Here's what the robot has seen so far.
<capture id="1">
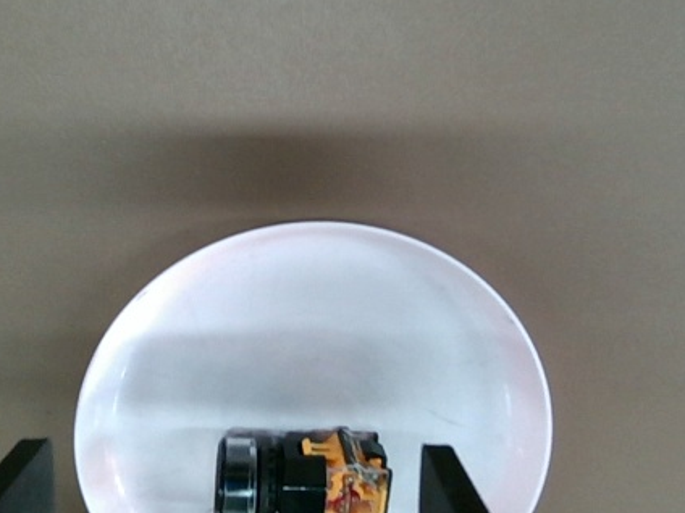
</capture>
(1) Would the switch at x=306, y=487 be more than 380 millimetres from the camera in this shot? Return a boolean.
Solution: False
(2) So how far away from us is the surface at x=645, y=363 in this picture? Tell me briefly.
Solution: 275 millimetres or so.
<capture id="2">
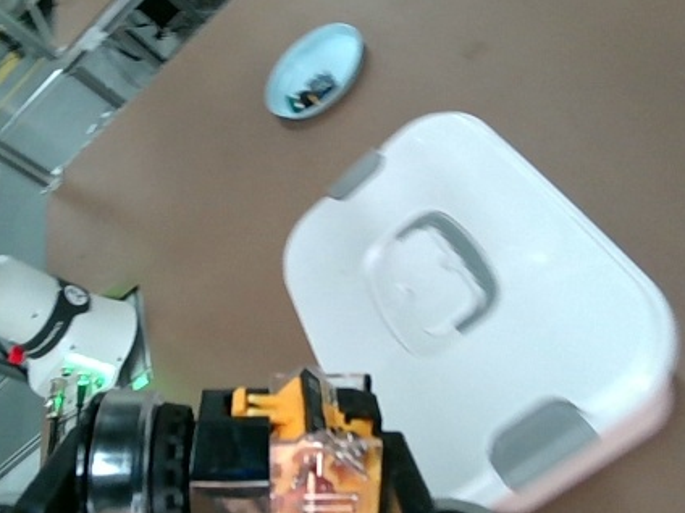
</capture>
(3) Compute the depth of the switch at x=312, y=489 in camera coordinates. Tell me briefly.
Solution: The depth is 135 millimetres.
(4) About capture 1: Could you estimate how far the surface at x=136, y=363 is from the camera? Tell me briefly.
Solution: I'd say 243 millimetres.
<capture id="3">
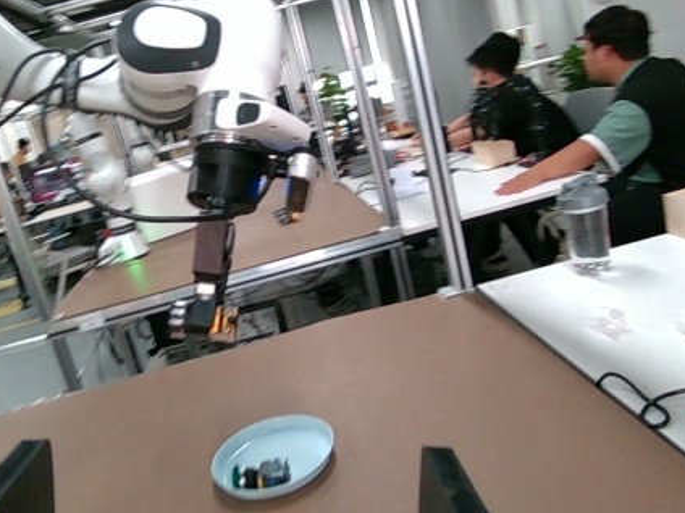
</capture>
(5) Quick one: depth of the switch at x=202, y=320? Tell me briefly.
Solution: Looks like 587 millimetres.
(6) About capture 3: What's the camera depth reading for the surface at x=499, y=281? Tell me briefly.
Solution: Close to 1422 millimetres.
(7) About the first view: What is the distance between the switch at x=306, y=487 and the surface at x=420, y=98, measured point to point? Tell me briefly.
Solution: Estimated: 152 millimetres.
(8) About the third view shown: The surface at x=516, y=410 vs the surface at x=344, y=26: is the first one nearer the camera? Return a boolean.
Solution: True
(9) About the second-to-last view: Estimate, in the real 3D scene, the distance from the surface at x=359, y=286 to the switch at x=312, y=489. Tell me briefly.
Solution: approx 418 millimetres
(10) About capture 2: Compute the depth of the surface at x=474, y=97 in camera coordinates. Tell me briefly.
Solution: Approximately 803 millimetres.
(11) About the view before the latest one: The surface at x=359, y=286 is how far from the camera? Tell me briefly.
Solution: Maybe 552 millimetres.
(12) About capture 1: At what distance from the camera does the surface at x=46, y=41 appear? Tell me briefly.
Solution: About 211 millimetres from the camera.
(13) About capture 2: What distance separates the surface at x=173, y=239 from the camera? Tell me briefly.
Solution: 1044 millimetres from the camera.
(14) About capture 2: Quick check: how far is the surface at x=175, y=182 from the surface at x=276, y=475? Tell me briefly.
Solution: Close to 1052 millimetres.
